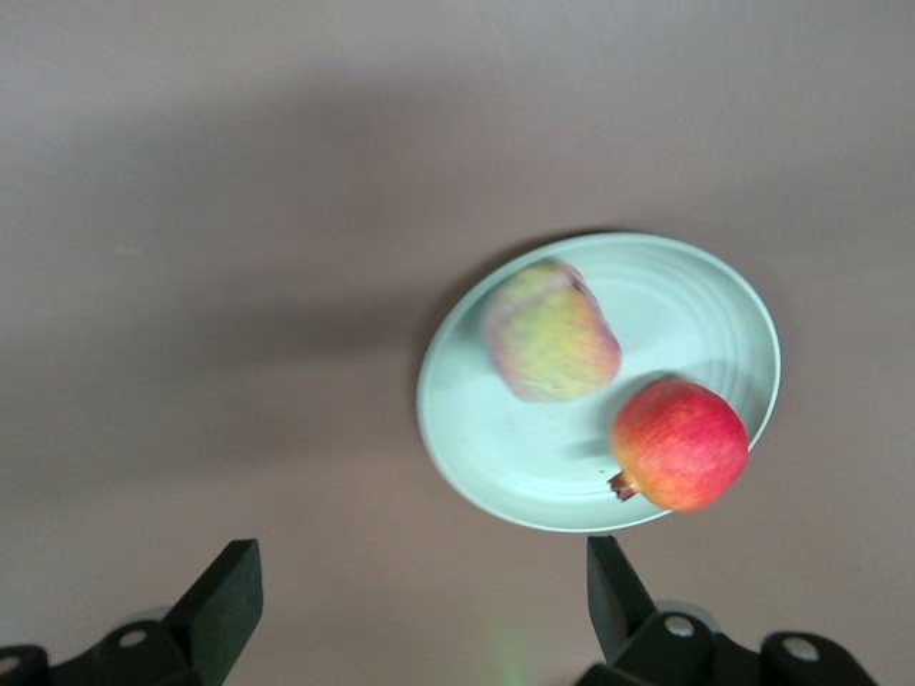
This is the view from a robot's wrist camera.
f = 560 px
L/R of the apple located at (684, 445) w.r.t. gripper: right
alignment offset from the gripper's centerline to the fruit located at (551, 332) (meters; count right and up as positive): (0.055, 0.054)
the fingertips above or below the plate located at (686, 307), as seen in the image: below
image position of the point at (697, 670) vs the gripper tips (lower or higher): lower
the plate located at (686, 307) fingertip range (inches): 9.6
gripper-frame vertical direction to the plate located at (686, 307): up
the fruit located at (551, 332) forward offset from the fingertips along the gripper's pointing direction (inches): 4.3
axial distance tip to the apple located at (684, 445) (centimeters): 14.7
